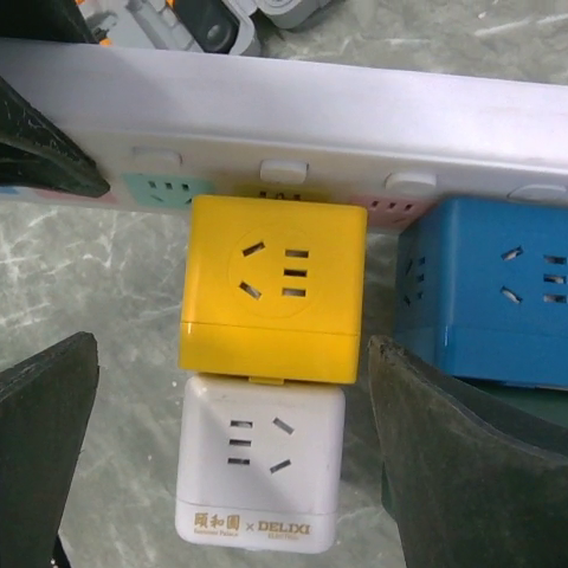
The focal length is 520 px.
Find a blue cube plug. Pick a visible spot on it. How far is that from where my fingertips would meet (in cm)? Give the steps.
Where the fingertips would meet: at (230, 346), depth ~ 14.9 cm
Blue cube plug: at (508, 265), depth ~ 16.7 cm
Forward = object depth - fingertip depth = 16.7 - 14.9 = 1.8 cm
Right of the fingertips ~ 9.0 cm
Down from the fingertips ~ -2.4 cm
Distance = sqrt(forward**2 + right**2 + down**2) = sqrt(1.8**2 + 9.0**2 + (-2.4)**2) = 9.5 cm
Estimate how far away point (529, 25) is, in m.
0.257
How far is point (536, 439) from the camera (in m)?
0.074
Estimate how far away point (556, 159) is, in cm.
15.0
